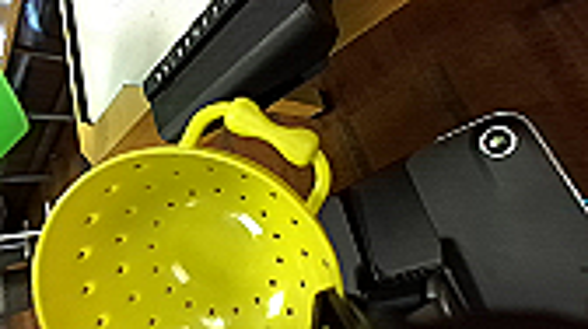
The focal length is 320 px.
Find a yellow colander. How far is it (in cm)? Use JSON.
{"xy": [180, 250], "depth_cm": 17.9}
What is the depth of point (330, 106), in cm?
111.6
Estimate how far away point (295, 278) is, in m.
0.17
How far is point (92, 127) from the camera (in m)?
0.52
